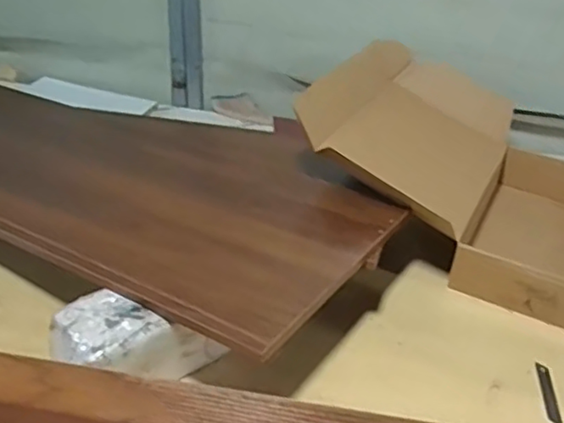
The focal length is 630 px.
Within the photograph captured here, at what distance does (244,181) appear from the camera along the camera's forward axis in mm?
1018

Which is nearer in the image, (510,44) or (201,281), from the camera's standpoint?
(201,281)

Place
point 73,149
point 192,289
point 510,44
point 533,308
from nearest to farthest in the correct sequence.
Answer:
point 192,289 → point 533,308 → point 73,149 → point 510,44

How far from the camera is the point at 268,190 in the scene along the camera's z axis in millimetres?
1001

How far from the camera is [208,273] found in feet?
2.736

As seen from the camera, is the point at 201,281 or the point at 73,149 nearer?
the point at 201,281

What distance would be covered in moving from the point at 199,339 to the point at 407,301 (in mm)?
322

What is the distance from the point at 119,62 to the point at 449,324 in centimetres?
105.1

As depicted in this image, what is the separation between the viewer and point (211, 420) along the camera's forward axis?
1.364 feet

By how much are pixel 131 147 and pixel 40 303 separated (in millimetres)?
334

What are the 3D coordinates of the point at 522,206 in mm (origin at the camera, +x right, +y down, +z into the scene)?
(436, -9, 1124)

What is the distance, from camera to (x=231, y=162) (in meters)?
1.067

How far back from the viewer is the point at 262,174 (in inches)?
40.88

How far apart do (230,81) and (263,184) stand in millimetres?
478

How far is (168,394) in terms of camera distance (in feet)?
1.420

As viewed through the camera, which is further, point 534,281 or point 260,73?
point 260,73

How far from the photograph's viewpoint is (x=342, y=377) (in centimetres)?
78.8

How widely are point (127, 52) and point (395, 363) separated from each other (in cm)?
106.8

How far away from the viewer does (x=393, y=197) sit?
943mm

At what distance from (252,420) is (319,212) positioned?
56.6cm

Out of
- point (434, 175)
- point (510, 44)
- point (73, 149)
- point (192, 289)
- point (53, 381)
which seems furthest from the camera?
point (510, 44)

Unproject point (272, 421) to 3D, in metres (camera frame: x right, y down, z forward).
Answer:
(-0.006, 0.137, 0.414)

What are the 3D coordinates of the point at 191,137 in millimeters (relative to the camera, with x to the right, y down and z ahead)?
(-162, -133, 1157)
